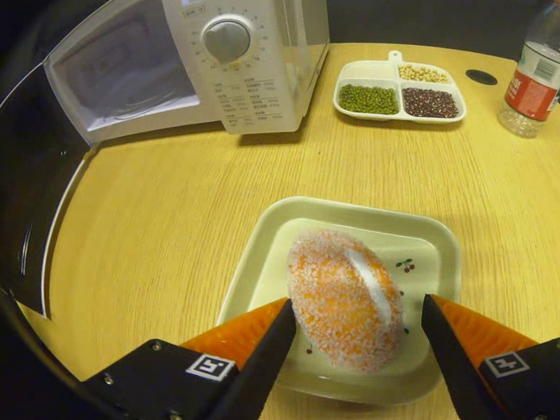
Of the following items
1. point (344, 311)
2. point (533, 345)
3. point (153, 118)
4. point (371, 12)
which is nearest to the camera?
point (533, 345)

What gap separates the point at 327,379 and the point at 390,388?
4.3 centimetres

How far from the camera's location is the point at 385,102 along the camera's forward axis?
26.0 centimetres

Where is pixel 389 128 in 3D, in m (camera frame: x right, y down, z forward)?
(0.115, -0.101, 0.248)

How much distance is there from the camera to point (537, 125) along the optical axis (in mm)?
169

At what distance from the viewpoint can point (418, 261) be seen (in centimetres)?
16.6

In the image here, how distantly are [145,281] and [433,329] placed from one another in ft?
0.801

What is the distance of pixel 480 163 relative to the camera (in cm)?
19.4

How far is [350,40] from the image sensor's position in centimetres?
44.4

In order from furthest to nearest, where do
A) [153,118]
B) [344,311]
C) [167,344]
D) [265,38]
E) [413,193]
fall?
[153,118] → [413,193] → [265,38] → [344,311] → [167,344]

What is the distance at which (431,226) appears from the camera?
0.164 metres

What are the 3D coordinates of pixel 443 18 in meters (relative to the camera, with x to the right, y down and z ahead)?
(0.311, -0.484, 0.323)

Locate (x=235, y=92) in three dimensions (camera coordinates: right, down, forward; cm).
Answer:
(-4.9, -11.9, 21.5)

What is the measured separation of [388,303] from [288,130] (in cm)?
20.2

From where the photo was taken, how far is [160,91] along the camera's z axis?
0.965 feet

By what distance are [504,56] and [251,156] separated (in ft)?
2.103

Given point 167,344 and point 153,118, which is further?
point 153,118

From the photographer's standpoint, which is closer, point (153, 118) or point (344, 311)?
point (344, 311)

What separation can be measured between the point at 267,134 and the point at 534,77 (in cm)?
31.0

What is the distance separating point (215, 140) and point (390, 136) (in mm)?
204

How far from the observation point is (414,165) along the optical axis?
21.4 cm

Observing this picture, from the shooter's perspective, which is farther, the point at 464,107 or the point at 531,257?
the point at 464,107

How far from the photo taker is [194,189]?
0.265m
